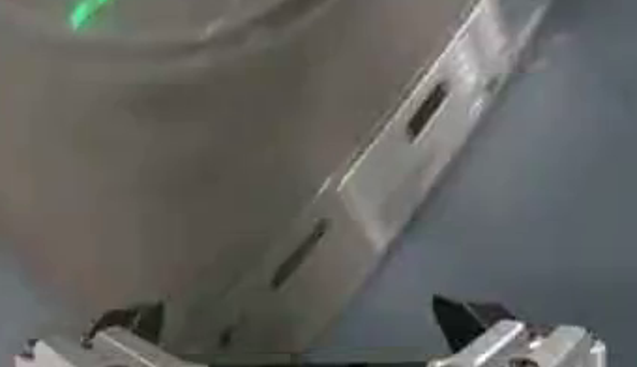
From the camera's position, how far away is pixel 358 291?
2.111 feet

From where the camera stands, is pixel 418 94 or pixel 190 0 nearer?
pixel 190 0

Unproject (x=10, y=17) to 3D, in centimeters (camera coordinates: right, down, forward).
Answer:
(-18.8, -10.1, 36.2)

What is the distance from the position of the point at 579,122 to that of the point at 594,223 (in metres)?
0.14

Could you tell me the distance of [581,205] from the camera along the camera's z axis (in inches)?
23.98

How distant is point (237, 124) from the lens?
1.612 feet

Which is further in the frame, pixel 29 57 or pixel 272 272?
pixel 272 272

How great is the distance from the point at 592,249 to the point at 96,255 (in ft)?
1.40

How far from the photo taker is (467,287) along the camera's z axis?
0.60 metres

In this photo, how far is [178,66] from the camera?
447 millimetres

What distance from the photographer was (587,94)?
700 mm

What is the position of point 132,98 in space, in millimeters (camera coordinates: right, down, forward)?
(-132, -60, 427)

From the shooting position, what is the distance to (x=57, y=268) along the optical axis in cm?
42.4

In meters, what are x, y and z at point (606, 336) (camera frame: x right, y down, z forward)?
(0.230, 0.123, 0.516)

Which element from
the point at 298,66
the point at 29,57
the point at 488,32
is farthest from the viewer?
the point at 488,32

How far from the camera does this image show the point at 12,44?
1.200 ft

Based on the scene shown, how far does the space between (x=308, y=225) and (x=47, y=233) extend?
0.23m

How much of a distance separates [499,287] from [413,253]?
0.327 ft

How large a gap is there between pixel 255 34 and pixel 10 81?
7.61 inches

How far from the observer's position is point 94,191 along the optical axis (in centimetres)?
42.5

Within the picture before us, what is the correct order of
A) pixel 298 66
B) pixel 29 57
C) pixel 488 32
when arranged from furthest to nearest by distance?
pixel 488 32 → pixel 298 66 → pixel 29 57

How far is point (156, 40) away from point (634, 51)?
0.55 meters
